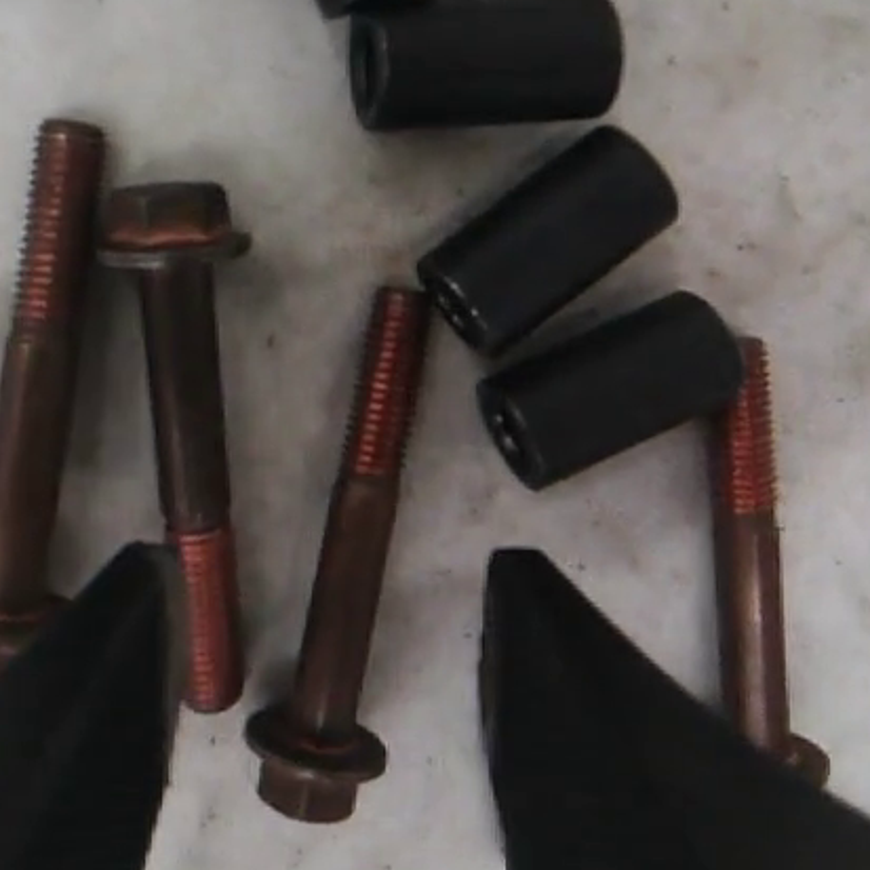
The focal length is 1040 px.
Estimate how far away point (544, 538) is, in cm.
15.3
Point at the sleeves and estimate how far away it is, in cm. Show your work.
Pixel: (550, 239)
Endpoints: (447, 317), (652, 159)
Size in the image = sqrt((652 - 447)**2 + (317 - 159)**2) = 259 px
True size ~ 3.3 cm
Distance from the camera = focal length * true size / size in the image = 1040 * 3.3 / 259 = 13.3 cm
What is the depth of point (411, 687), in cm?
15.2
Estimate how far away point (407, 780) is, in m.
0.154
